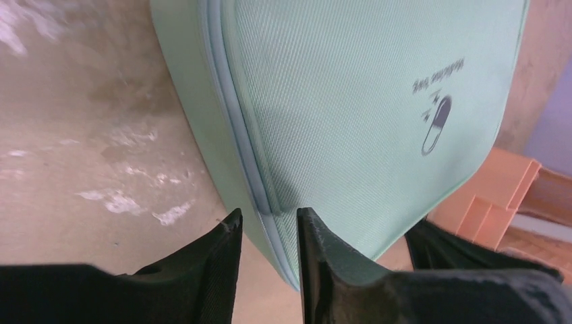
Query: From where this photo was taken, how far away is pixel x=173, y=149?
A) 20.0 cm
B) 9.1 cm
C) 4.2 cm
D) 43.7 cm
Result: A)
Query: Depth of pixel x=512, y=261 from the viewer?
A) 53.7 cm
B) 24.6 cm
C) 36.4 cm
Result: B)
Query: Of the two, pixel x=249, y=39 and pixel x=229, y=144, which is closest to the camera?
A) pixel x=249, y=39
B) pixel x=229, y=144
Result: A)
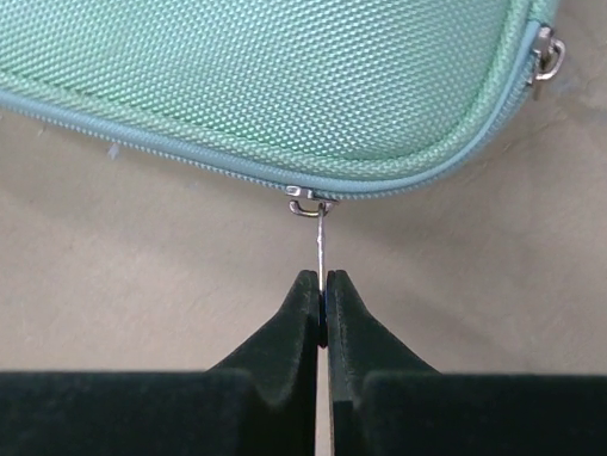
Query: From where this photo was taken, how far away is pixel x=28, y=42?
A) 18.7 cm
B) 6.3 cm
C) 13.0 cm
D) 9.1 cm
Result: C)
Query: Depth of pixel x=215, y=207 from the viewer?
A) 33.0 cm
B) 21.9 cm
Result: B)
Query: Of the two, pixel x=407, y=424 and pixel x=514, y=201, which is closest to the camera?
A) pixel x=514, y=201
B) pixel x=407, y=424
Result: B)
